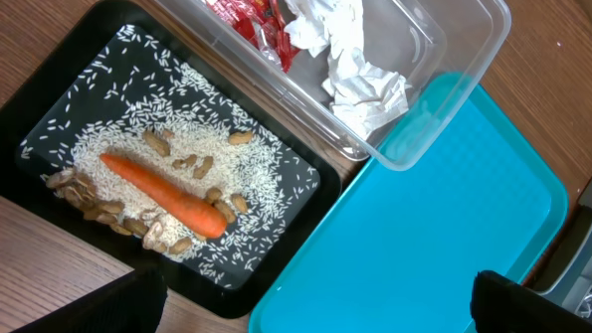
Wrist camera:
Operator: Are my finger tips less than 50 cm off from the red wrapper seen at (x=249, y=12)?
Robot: Yes
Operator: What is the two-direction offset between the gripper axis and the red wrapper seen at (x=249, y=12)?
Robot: 6.7 cm left, 7.1 cm up
